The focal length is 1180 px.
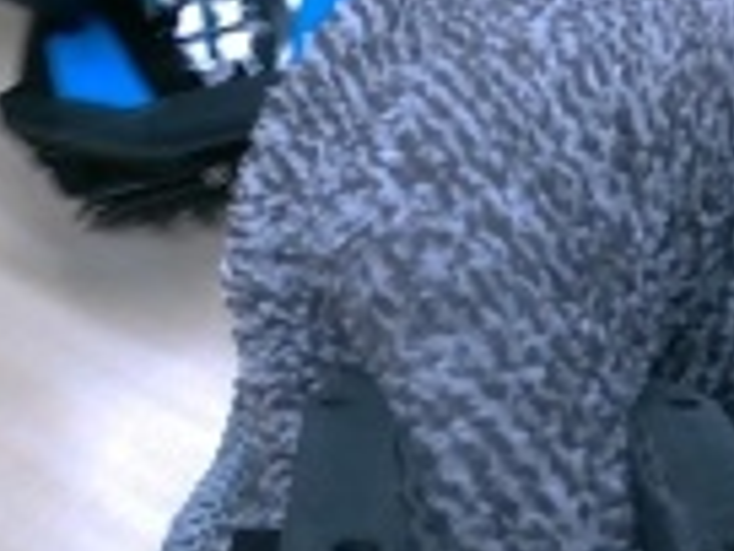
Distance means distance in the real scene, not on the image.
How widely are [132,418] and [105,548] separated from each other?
0.022 metres

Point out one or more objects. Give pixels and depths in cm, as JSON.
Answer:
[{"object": "fuzzy grey cloth", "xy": [715, 213], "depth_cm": 9.1}]

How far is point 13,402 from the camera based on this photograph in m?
0.187

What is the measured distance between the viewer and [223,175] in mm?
186

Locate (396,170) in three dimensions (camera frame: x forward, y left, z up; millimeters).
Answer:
(97, -3, 8)

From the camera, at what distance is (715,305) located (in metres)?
0.091

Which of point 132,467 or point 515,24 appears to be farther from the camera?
point 132,467

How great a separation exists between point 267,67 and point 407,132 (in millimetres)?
92

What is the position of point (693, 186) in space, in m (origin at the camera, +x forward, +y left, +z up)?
(0.092, -0.025, 0.007)

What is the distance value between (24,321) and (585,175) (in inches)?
5.11

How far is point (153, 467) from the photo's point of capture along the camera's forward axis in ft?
0.579

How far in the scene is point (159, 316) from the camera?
0.194 metres

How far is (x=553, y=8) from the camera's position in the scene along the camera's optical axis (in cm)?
10.1

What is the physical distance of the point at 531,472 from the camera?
0.080m

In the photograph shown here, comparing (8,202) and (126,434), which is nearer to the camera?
(126,434)

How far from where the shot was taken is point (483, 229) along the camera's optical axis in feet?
0.301

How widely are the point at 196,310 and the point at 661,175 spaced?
0.378 feet

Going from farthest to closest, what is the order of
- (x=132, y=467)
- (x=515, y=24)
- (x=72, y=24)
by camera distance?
(x=72, y=24)
(x=132, y=467)
(x=515, y=24)
